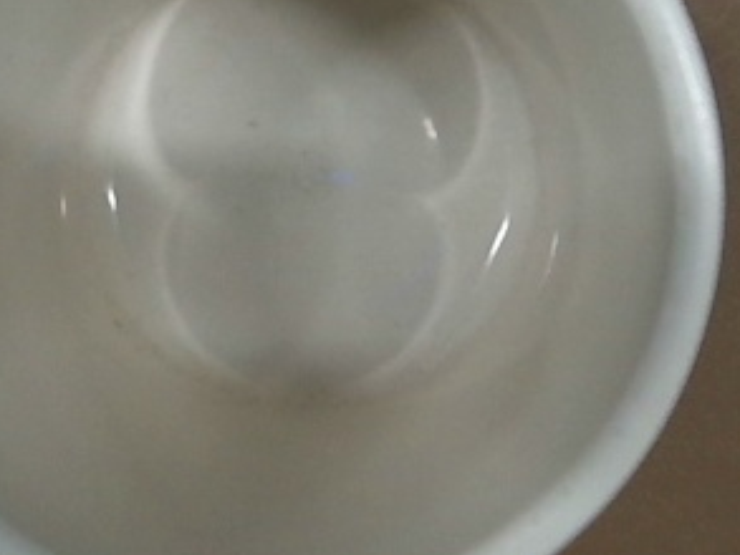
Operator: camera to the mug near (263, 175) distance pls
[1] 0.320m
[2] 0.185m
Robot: [2] 0.185m
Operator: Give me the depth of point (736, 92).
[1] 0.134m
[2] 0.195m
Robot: [2] 0.195m
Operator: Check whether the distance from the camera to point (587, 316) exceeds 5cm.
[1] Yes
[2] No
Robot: [1] Yes
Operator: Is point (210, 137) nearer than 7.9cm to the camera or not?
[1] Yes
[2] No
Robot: [2] No
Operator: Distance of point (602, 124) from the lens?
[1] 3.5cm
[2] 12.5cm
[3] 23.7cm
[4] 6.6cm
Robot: [2] 12.5cm
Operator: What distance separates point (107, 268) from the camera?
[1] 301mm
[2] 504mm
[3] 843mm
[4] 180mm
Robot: [4] 180mm
